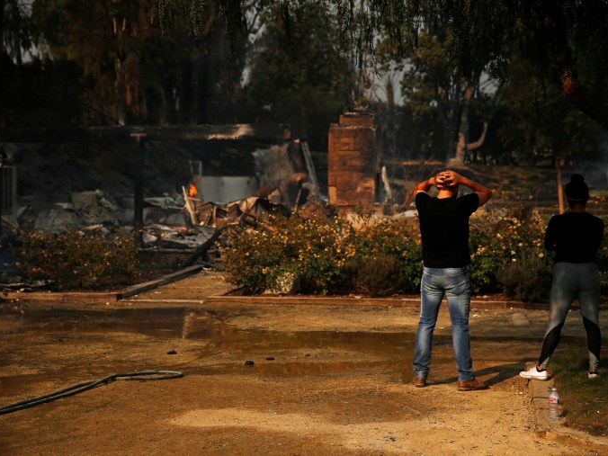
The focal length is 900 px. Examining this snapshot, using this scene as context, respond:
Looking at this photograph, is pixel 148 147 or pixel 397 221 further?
pixel 148 147

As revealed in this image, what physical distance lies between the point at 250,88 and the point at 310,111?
668 cm

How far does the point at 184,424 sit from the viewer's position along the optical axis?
23.7 ft

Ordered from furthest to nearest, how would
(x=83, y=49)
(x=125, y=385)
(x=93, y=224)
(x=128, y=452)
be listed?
(x=83, y=49) > (x=93, y=224) > (x=125, y=385) > (x=128, y=452)

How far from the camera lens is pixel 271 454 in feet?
20.7

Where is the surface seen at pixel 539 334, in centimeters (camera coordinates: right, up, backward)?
(314, -142, -1202)

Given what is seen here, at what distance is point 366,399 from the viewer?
26.4ft

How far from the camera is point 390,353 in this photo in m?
10.7

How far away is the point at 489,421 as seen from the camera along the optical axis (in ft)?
23.8

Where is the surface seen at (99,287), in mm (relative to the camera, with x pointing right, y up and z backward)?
(-4138, -1201, -18271)

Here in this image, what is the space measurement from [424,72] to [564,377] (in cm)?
5640

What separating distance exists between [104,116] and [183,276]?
26822 mm

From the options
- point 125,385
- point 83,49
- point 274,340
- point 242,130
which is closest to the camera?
point 125,385

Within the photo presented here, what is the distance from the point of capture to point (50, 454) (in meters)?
6.42

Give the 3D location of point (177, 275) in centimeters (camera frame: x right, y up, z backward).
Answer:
(-295, -111, -2109)

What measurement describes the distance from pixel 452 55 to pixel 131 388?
4727 mm

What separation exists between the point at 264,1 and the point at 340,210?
16.4 meters

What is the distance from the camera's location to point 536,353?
10502 millimetres

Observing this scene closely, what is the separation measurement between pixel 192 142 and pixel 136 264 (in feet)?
108

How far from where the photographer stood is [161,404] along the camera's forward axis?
26.3 feet

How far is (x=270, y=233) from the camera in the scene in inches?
679
